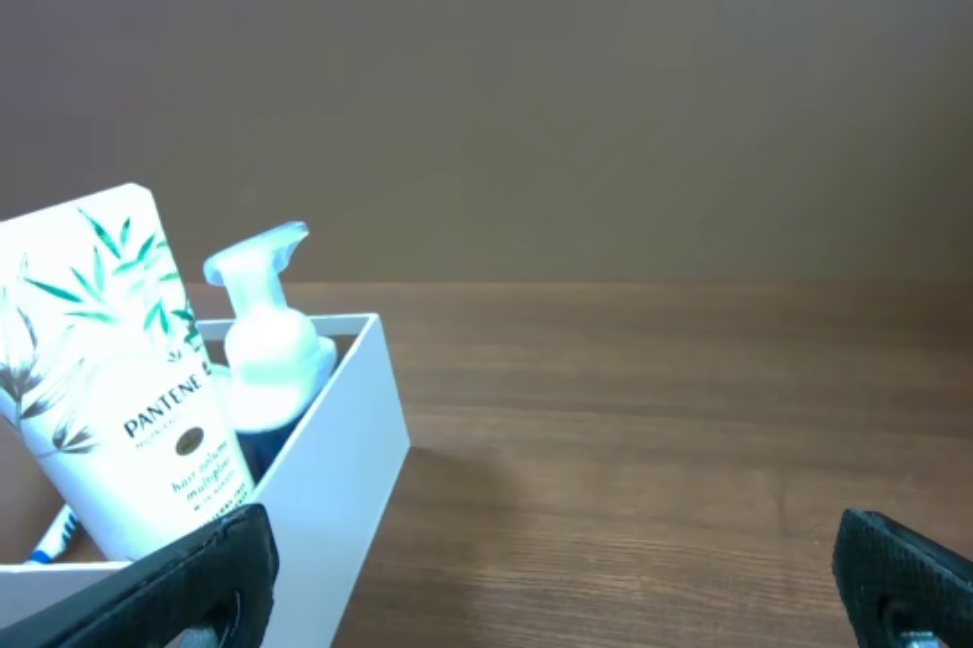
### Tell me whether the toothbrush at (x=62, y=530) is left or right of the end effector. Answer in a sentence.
Relative to the gripper, the toothbrush at (x=62, y=530) is on the left.

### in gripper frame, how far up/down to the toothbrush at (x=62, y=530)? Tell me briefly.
Move the gripper 6.1 inches down.

